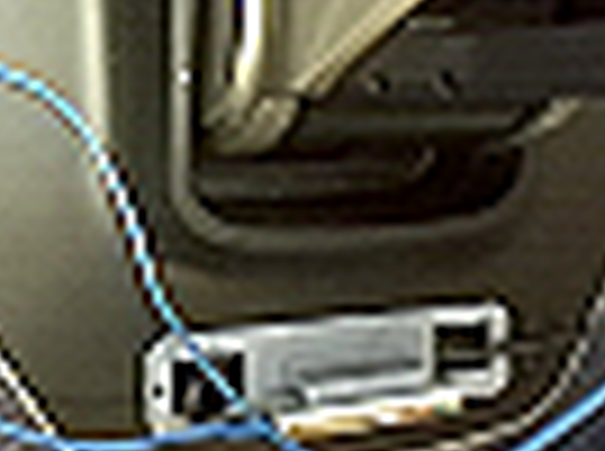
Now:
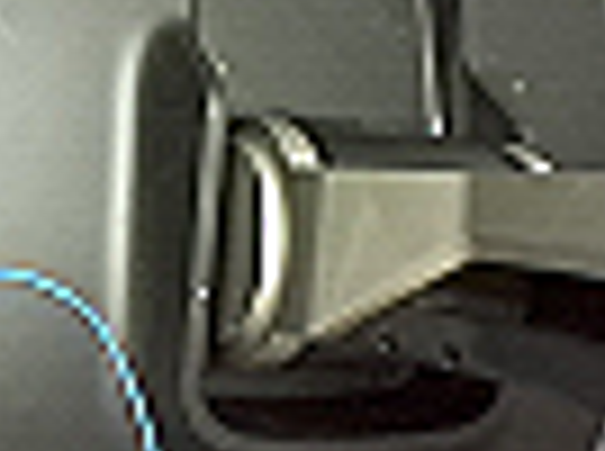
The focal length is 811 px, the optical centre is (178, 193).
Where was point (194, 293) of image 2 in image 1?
[175, 76]
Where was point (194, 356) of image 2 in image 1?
[179, 142]
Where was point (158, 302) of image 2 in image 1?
[138, 90]
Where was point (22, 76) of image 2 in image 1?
out of view
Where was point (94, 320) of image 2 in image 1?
[69, 112]
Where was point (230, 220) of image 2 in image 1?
out of view
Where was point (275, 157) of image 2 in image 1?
out of view
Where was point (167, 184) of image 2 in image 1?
out of view
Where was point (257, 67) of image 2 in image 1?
out of view
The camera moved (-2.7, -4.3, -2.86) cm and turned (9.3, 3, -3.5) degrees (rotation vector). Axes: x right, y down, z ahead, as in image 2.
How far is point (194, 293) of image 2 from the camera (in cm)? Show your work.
Match in image 1: (175, 76)
Lens distortion: small
Corrected for the turn = (175, 76) rotated by (-9.3, -3, 3.5) degrees = (136, 207)
Parallax in y = 207 - 293 = -86 px
Pixels from centre = 207 - 193 = 14 px
Depth = (focal length × move down - pixels from centre × move ahead) / parallax = (811 × (-4.3) - 14 × (-2.86)) / (-86) = (-3487.3 - (-40.04)) / (-86) = -3447.26 / (-86) = 40.1 cm
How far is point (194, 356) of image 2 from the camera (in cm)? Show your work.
Match in image 1: (179, 142)
Lens distortion: small
Corrected for the turn = (179, 142) rotated by (-9.3, -3, 3.5) degrees = (135, 273)
Parallax in y = 273 - 356 = -83 px
Pixels from centre = 273 - 193 = 80 px
Depth = (focal length × move down - pixels from centre × move ahead) / parallax = (811 × (-4.3) - 80 × (-2.86)) / (-83) = (-3487.3 - (-228.8)) / (-83) = -3258.5 / (-83) = 39.3 cm
